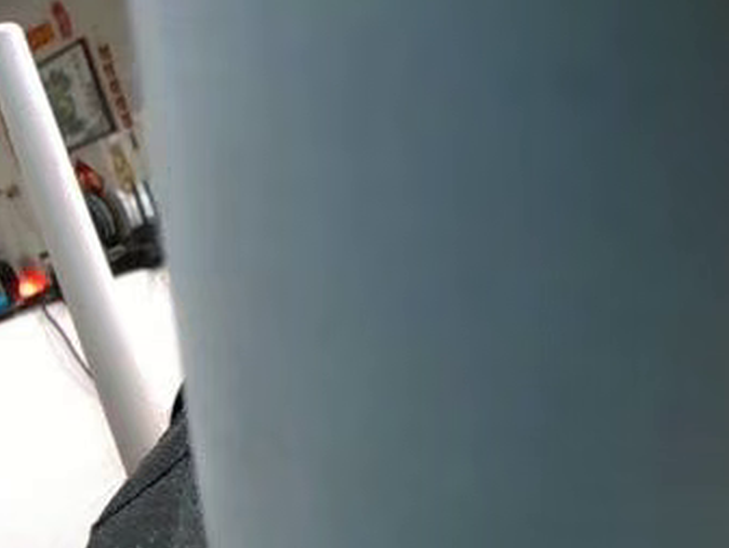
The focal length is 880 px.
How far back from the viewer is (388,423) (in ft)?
0.183

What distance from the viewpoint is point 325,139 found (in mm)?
51

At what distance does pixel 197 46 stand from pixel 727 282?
34 mm

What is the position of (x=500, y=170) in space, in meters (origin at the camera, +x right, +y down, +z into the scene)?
(0.008, -0.006, 0.049)

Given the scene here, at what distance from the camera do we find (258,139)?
5.3 centimetres

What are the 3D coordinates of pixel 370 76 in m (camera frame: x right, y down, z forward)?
(0.000, -0.011, 0.049)

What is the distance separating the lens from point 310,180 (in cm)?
5.2

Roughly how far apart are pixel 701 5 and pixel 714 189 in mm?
10

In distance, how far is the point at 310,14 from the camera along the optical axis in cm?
4.9

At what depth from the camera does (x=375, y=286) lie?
5.3cm

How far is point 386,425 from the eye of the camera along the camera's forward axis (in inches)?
2.20

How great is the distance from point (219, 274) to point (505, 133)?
21mm

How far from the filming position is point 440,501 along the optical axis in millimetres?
57

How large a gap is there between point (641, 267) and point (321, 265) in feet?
0.062

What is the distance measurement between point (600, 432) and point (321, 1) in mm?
31

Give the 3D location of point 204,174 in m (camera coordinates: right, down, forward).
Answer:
(-0.010, -0.006, 0.056)

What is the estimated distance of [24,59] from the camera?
1.563 ft

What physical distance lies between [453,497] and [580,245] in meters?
0.019
